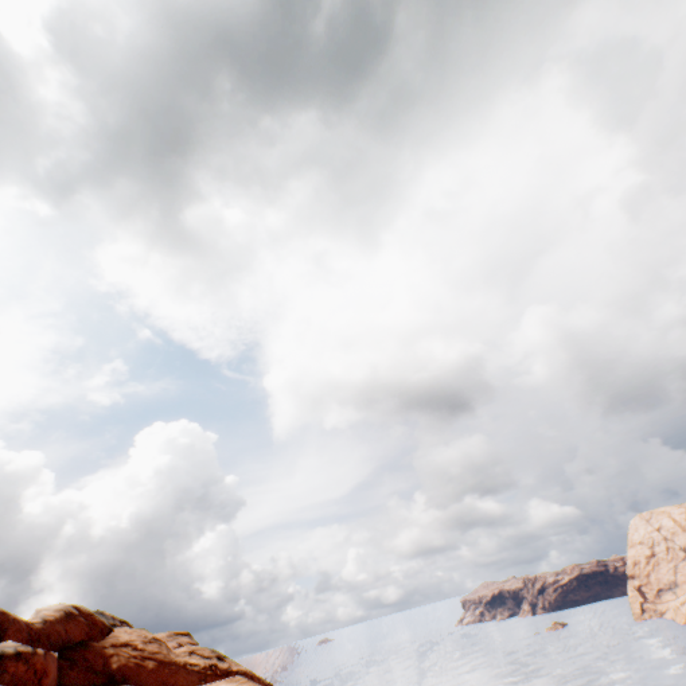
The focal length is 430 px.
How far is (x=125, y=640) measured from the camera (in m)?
28.4

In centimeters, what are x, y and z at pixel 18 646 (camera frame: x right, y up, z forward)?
(-1539, -1439, 1871)

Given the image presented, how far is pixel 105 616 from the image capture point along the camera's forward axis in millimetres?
32423

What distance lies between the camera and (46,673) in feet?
64.3

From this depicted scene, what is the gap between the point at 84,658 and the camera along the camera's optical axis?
24.5 m

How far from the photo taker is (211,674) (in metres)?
29.7

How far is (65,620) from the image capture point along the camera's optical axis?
26.4 metres

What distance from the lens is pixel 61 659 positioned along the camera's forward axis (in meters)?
23.4

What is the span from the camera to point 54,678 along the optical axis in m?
20.3

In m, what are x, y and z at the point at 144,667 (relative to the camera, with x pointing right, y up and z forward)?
(-13.22, -21.58, 26.51)

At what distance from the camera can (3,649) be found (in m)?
17.9
